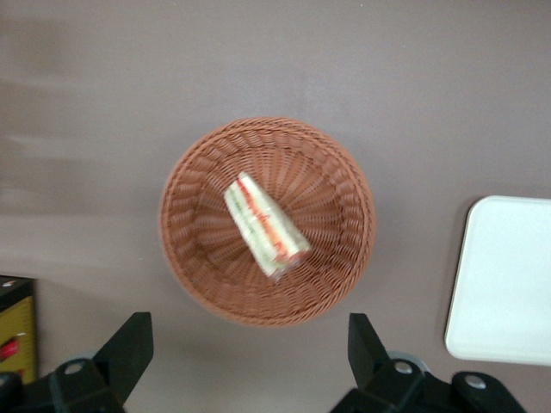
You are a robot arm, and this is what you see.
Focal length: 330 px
Is the pixel column number of the round reddish-brown wicker basket at pixel [189, 249] higher than that of the image's centre column? Return JSON.
=> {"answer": "no"}
Should the camera pan left to bring the round reddish-brown wicker basket at pixel [189, 249] to the centre of the shot? Return JSON.
=> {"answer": "yes"}
Which way should the cream tray at pixel [508, 275] slide to get closer to the centre of the photo, right or left? Return JSON.
=> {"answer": "left"}
Which would less easily pass through a narrow gap, the round reddish-brown wicker basket at pixel [189, 249] or the sandwich? Return JSON.
=> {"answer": "the round reddish-brown wicker basket"}
If the cream tray at pixel [508, 275] were pushed to the left in the image, would it end up nearer the photo's centre? Return JSON.
=> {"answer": "yes"}
Would you advise leaving a smaller empty area for the sandwich than for the round reddish-brown wicker basket at pixel [189, 249] on a desk? Return JSON.
=> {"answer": "yes"}
